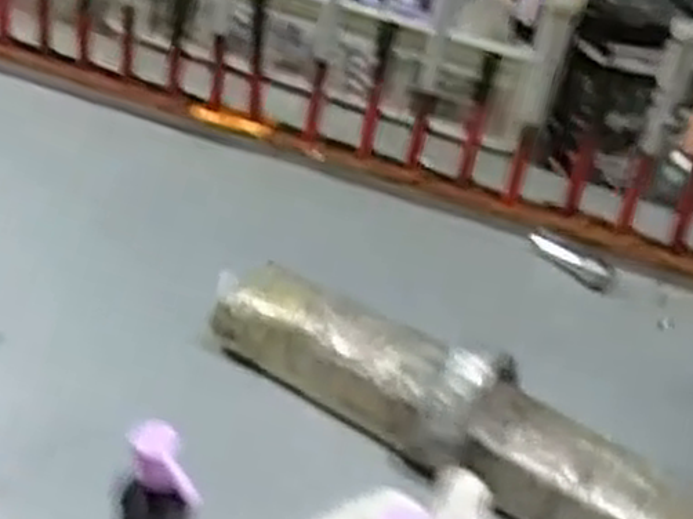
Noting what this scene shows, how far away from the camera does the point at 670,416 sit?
0.986 meters

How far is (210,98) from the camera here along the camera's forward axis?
1.096 meters

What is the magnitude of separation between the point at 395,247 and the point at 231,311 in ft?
0.953

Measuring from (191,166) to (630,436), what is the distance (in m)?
0.501

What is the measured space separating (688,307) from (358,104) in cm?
36.1

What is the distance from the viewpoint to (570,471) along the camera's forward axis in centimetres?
73.4

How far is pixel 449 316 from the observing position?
1066 mm

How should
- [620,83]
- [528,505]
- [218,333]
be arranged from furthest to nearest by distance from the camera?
1. [620,83]
2. [218,333]
3. [528,505]

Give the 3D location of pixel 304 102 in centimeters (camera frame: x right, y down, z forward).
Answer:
(-4.2, -15.5, 108.3)

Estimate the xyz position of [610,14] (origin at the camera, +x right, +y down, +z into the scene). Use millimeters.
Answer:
(316, -293, 1309)

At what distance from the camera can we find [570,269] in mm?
1009

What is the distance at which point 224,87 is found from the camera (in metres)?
1.093

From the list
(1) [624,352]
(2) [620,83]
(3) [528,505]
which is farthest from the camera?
(2) [620,83]

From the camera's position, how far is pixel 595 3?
131.7 cm

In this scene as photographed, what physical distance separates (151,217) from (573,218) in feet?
1.387

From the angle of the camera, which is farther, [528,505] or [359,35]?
[359,35]

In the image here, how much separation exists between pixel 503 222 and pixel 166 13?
15.89 inches

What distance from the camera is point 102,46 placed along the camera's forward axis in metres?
1.122

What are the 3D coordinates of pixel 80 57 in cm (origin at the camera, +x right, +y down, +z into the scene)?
(-27.6, -21.0, 112.8)

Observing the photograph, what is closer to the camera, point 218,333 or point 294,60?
point 218,333

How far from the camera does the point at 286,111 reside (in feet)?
3.582

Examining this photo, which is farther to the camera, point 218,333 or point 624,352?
point 624,352

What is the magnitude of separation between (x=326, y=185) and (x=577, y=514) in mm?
479
